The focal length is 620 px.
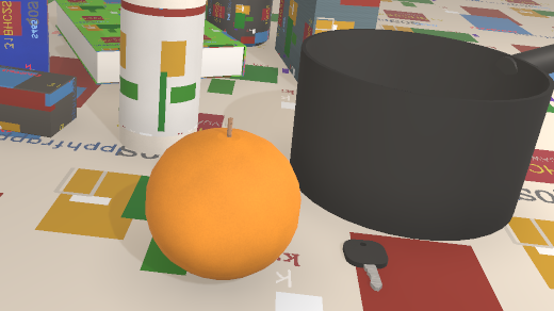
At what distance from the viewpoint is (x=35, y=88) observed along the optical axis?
1.515 ft

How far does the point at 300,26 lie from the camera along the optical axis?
2.144ft

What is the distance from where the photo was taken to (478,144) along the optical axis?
1.224ft

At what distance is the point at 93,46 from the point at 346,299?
0.382 metres

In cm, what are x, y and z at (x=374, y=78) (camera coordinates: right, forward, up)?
(8.2, 52.3, 6.5)

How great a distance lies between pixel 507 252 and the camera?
1.305 feet

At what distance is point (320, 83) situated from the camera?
398mm

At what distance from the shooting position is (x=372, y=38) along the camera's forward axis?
0.508 m

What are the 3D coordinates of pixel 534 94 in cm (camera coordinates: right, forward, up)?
(18.1, 44.4, 4.3)

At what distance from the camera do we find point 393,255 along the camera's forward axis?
380 mm

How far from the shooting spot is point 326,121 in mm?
400

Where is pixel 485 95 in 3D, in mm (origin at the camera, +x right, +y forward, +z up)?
(164, 495, 48)

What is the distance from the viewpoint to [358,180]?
0.396 m
